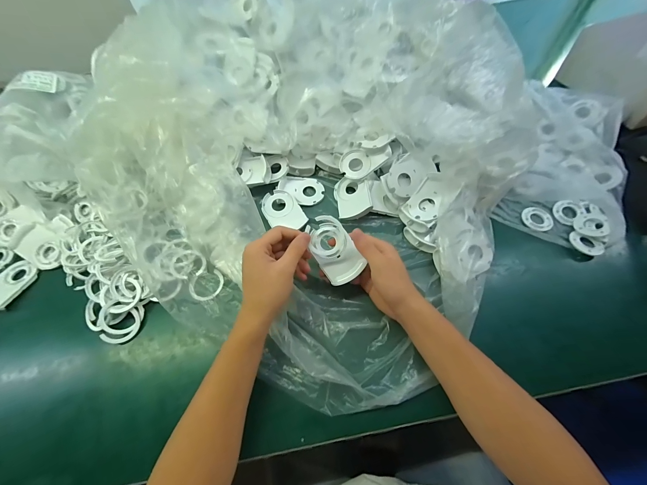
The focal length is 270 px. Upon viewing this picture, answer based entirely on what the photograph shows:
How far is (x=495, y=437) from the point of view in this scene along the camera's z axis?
277 mm

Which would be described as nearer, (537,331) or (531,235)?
(537,331)

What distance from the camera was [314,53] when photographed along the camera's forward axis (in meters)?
0.53

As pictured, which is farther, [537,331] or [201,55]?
[201,55]

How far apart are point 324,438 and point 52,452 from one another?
328mm

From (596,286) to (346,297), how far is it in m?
0.36

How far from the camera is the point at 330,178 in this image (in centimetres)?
50.6

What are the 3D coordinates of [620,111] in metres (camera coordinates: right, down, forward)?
(0.482, -0.213, 0.446)

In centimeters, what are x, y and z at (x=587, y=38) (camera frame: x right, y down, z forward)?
(50.9, -39.3, 52.7)

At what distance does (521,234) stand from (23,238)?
800mm

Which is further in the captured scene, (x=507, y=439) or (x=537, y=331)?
(x=537, y=331)

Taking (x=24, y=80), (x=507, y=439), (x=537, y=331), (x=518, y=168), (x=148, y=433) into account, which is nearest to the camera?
(x=507, y=439)

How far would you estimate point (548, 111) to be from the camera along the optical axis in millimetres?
482

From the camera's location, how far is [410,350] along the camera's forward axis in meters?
0.35

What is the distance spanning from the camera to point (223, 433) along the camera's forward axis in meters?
0.27

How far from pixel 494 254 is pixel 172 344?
0.49 metres

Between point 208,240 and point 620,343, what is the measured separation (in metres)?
0.59

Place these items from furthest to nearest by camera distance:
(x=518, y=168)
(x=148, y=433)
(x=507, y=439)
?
(x=518, y=168), (x=148, y=433), (x=507, y=439)

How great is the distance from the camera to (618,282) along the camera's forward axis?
0.40 meters

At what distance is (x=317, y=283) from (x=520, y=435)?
0.894 ft

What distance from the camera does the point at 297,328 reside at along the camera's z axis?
36.6 centimetres

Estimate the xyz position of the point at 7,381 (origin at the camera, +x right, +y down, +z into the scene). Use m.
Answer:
(-0.435, 0.191, 0.378)

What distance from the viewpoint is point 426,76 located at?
0.37 meters
